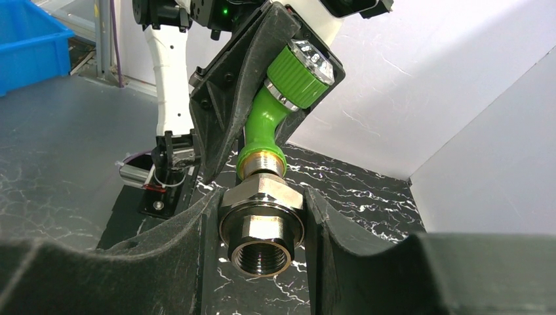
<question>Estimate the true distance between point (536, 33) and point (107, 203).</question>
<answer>103.4 centimeters</answer>
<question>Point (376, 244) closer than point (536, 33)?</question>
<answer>yes</answer>
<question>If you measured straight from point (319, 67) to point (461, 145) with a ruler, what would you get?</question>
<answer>88.7 centimeters</answer>
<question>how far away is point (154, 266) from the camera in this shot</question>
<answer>6.3 centimeters</answer>
